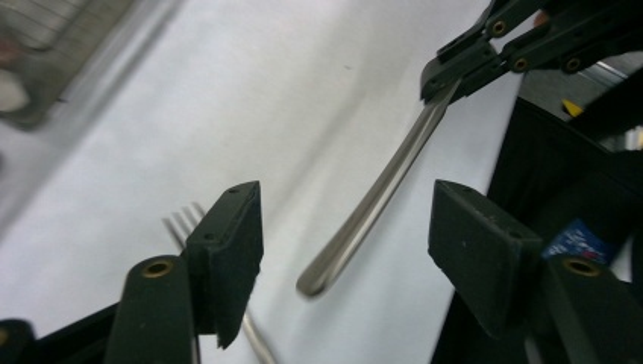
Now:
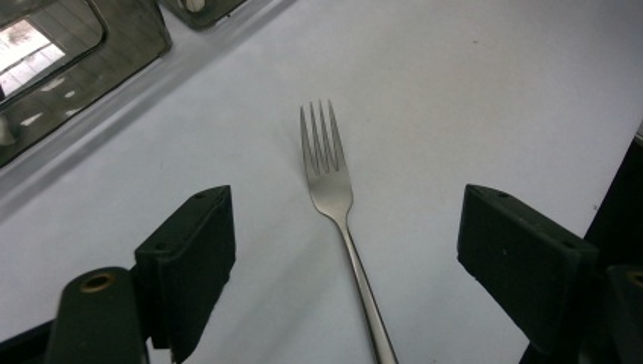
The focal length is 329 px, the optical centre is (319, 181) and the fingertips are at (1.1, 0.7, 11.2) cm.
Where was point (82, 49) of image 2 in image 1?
out of view
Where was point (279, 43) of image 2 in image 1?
[134, 122]
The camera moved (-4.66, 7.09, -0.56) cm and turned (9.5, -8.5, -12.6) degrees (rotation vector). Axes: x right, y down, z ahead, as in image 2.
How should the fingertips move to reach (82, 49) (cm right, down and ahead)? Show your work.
In image 1: out of view, so can't triangulate
Estimated depth ~ 16.0 cm
Right of the camera ~ -11.7 cm
Down from the camera ~ -6.5 cm
Offset = (right, down, depth) - fingertips = (-11.7, -6.5, 16.0) - (1.1, 0.7, 11.2) = (-12.8, -7.2, 4.8) cm
Between the fingers? no
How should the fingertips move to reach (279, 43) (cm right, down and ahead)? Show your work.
In image 1: (134, 122)
Lens distortion: small
Corrected for the turn = (134, 122) rotated by (-9.5, 8.5, 12.6) degrees = (207, 148)
Disparity in y = 148 - 43 = 105 px
Pixels from centre = 148 - 181 = -33 px
Depth = (focal length * move down - pixels from centre * move ahead) / disparity = (329 * 7.09 - (-33) * (-0.56)) / 105 = (2332.61 - 18.48) / 105 = 2314.13 / 105 = 22.0 cm
Right of the camera = (x - centre x) * depth / focal length = (279 - 319) * 22.0 / 329 = -2.7 cm
Down from the camera = (y - centre y) * depth / focal length = (43 - 181) * 22.0 / 329 = -9.2 cm
Offset = (right, down, depth) - fingertips = (-2.7, -9.2, 22.0) - (1.1, 0.7, 11.2) = (-3.8, -9.9, 10.8) cm
Between the fingers? no
